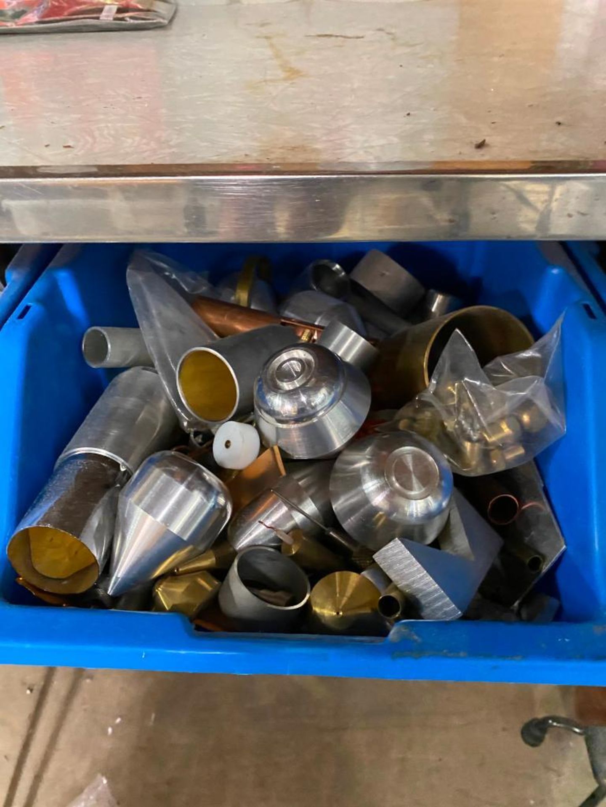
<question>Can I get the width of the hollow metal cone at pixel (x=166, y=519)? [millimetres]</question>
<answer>65 mm</answer>
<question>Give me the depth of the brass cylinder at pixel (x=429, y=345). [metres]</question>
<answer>0.656 m</answer>
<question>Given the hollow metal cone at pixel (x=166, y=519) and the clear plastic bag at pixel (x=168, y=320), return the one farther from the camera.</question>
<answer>the clear plastic bag</answer>
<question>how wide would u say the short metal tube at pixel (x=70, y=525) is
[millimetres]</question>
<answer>56 mm</answer>
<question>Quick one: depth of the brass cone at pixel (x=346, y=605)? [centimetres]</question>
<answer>57.2 cm</answer>
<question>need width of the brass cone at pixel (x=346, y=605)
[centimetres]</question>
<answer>4.8 cm</answer>
